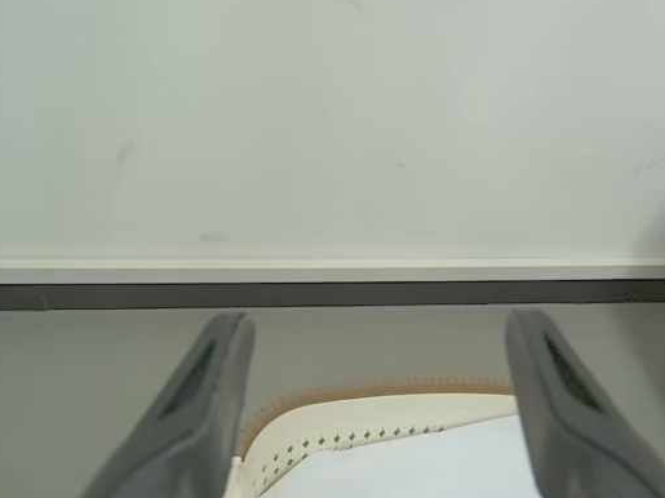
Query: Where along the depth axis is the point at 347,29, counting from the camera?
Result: 0.579 meters.
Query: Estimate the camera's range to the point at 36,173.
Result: 0.639 meters.
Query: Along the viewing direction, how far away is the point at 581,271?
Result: 0.773 meters.
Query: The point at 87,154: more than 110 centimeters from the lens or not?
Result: No.
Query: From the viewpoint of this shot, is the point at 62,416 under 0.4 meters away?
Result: No.
